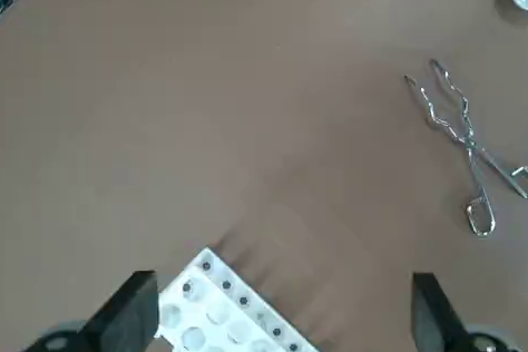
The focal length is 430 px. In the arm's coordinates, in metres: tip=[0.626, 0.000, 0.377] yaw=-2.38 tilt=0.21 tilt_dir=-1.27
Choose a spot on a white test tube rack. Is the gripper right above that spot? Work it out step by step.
White test tube rack: pixel (245, 333)
Where the gripper would land: (279, 199)
Error right in the image ≈ -0.033 m
Error up in the image ≈ -0.126 m
Image right, in the arm's axes = (cos(yaw), sin(yaw)) = (cos(-2.38), sin(-2.38)) = (-0.724, -0.690)
Image up, in the arm's axes = (-sin(yaw), cos(yaw)) = (0.690, -0.724)
Move = error right × image right + error up × image up = -0.033 × (-0.724, -0.690) + (-0.126) × (0.690, -0.724) = (-0.063, 0.114) m
Goal = tip + move = (0.626, 0.000) + (-0.063, 0.114) = (0.563, 0.114) m
Distance to move = √((-0.063)² + 0.114²) = 0.130 m
Lined up (within 0.02 m)? 0.130 ≥ 0.02, so no
